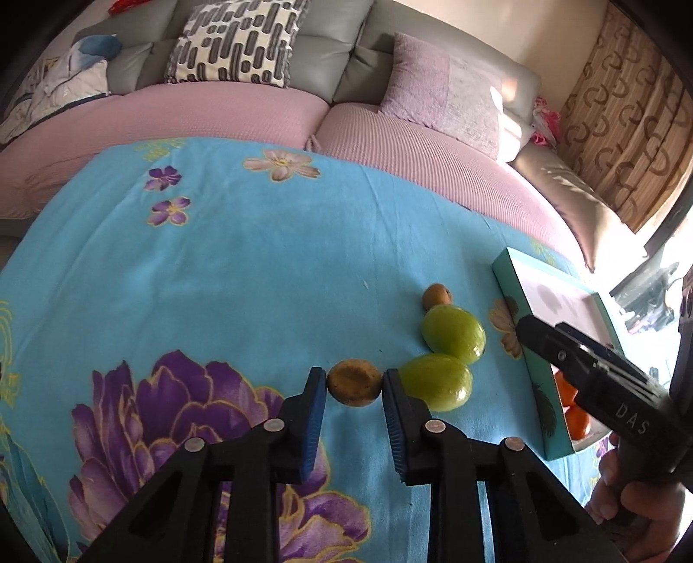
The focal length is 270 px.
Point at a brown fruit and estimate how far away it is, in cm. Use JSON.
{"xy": [354, 382], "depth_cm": 11.8}
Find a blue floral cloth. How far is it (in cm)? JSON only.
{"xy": [176, 294], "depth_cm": 14.7}
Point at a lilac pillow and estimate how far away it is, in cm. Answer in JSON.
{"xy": [436, 90], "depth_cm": 52.1}
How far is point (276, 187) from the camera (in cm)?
23.8
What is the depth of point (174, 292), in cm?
14.7
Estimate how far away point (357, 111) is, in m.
0.558
